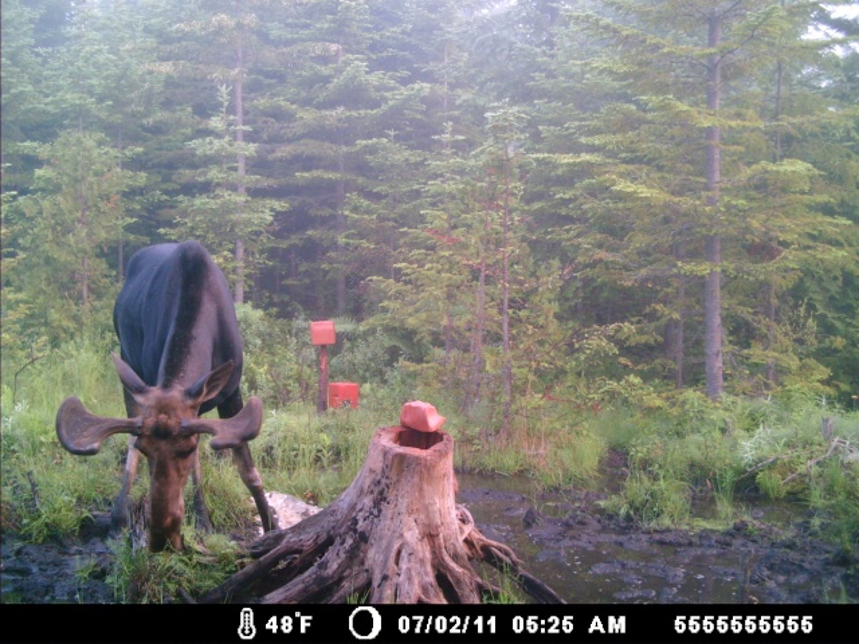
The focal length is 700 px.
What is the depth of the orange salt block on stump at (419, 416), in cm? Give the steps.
Edges: (400, 409), (445, 421)
Actual span ≈ 27.4 cm
Span in the image = √((445 - 400)² + (421 - 409)²) = 47 px
Depth = focal length · actual span / span in the image = 700 · 27.4 / 47 = 408.1 cm
